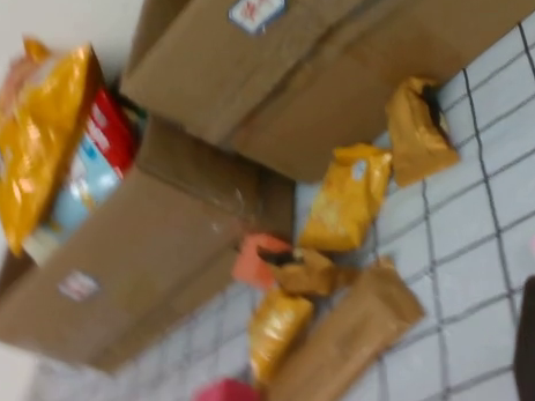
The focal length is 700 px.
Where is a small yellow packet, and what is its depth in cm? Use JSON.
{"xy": [347, 203], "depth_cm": 49.5}
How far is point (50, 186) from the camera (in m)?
0.550
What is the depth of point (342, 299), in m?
0.476
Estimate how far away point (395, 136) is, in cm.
48.3
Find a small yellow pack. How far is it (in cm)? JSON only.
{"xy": [283, 314], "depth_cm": 48.7}
